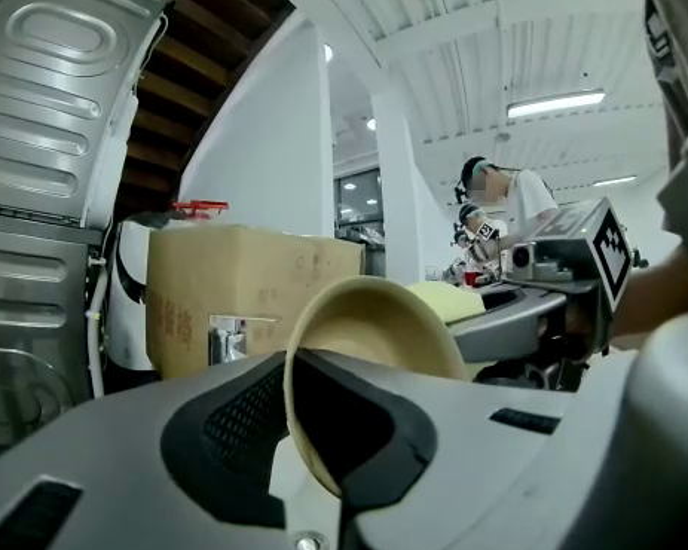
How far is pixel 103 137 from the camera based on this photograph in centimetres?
25.1

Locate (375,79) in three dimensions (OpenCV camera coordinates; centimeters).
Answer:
(32.8, -152.8, 141.0)

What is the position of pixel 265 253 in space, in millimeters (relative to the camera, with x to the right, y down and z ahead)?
(-145, -38, 397)

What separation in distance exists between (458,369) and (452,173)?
4360mm

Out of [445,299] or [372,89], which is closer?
[445,299]

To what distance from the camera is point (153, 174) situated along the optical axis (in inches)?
50.95

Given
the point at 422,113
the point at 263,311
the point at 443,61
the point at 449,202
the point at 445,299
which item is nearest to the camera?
the point at 445,299

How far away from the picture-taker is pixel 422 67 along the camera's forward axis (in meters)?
1.53

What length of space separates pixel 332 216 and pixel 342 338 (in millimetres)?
894

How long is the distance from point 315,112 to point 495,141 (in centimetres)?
302.6

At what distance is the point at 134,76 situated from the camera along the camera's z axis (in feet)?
0.94

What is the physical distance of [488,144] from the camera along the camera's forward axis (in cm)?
271.2

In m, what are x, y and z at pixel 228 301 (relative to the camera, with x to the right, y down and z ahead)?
(-0.195, 0.050, 0.354)

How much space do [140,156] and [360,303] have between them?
1911mm

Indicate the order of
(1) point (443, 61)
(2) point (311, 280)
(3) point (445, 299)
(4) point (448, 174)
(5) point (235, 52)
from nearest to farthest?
1. (3) point (445, 299)
2. (2) point (311, 280)
3. (5) point (235, 52)
4. (1) point (443, 61)
5. (4) point (448, 174)

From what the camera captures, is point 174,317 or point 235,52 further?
point 235,52

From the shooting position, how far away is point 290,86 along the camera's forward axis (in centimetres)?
99.7

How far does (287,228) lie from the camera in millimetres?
1019

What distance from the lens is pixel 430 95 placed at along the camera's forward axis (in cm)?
191.0

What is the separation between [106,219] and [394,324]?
653 mm

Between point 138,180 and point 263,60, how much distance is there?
1364 mm

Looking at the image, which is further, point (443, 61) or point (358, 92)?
point (358, 92)

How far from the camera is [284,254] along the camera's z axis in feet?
1.46
